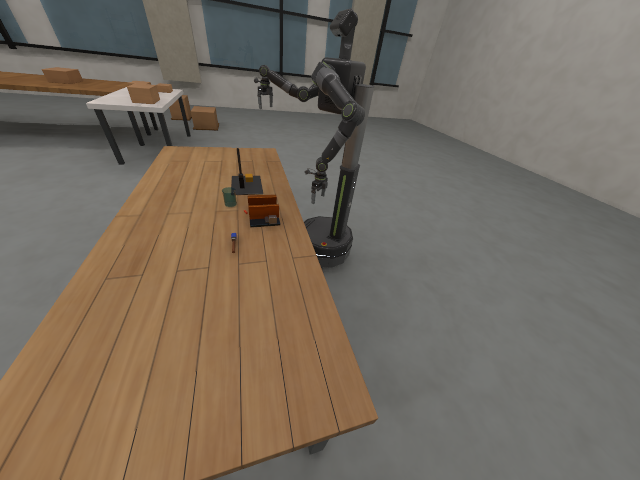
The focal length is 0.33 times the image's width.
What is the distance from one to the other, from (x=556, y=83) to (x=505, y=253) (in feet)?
15.672

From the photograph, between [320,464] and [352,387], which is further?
[320,464]

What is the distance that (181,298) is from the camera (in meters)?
0.841

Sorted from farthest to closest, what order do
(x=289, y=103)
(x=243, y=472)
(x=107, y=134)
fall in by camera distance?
1. (x=289, y=103)
2. (x=107, y=134)
3. (x=243, y=472)

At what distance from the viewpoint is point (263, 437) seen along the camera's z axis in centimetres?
56.6

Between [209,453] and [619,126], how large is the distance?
22.505ft

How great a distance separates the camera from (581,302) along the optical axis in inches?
84.33

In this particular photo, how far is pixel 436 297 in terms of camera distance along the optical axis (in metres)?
1.998

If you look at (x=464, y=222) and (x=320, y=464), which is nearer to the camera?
(x=320, y=464)

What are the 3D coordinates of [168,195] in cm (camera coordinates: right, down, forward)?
(-90.8, -26.7, 137.0)

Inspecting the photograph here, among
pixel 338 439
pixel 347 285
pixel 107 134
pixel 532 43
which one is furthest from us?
pixel 532 43

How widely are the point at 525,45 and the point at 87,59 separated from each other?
10314 mm

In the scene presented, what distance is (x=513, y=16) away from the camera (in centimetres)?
528.5

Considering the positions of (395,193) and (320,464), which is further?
(395,193)

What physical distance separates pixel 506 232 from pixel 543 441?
7.942 ft

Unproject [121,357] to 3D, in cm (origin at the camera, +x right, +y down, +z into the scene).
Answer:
(-58.2, 34.4, 66.9)

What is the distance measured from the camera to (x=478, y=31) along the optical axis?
6073 mm

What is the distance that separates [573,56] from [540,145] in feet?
5.200

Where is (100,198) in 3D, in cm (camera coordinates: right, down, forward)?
(-249.8, -47.2, 260.0)

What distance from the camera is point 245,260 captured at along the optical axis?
1025mm

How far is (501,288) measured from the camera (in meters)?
2.171

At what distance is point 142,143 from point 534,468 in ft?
18.689

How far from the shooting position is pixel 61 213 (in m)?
2.326
